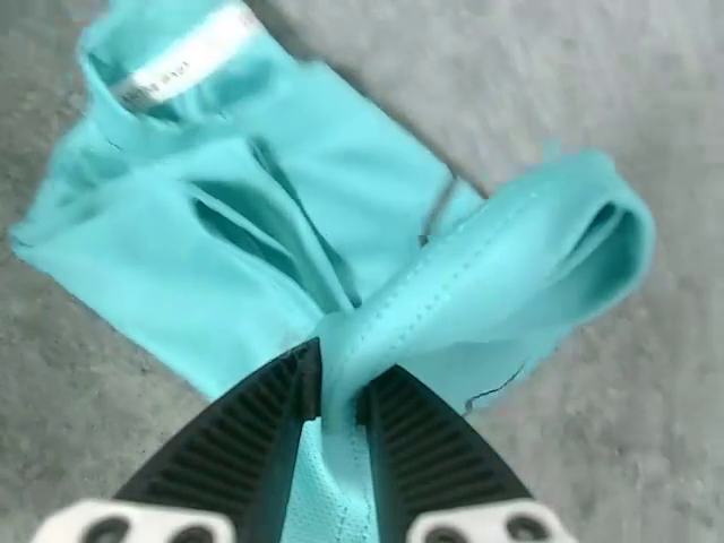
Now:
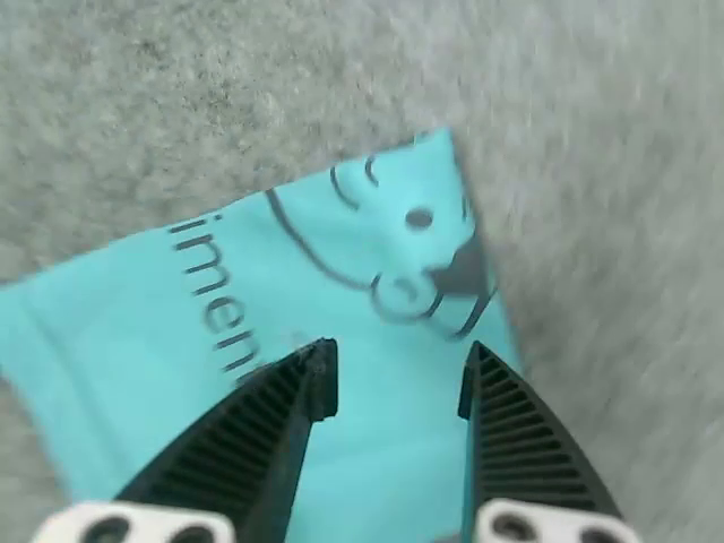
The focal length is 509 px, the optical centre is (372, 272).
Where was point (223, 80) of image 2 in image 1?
out of view
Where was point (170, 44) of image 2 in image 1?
out of view
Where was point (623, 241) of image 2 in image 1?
out of view
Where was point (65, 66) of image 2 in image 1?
out of view
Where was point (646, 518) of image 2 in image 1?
out of view
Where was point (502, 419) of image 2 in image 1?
on the gripper
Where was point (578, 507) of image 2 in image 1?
on the gripper
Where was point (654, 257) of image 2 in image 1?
out of view
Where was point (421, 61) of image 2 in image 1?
out of view
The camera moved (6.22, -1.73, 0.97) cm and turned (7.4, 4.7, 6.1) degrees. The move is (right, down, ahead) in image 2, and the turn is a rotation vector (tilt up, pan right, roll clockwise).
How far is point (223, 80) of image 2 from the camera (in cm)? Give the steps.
Same point in image 1: out of view, so can't triangulate
Depth by eye ≈ 18.8 cm
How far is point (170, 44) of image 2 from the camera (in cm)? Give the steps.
Same point in image 1: out of view, so can't triangulate
Depth by eye ≈ 18.4 cm
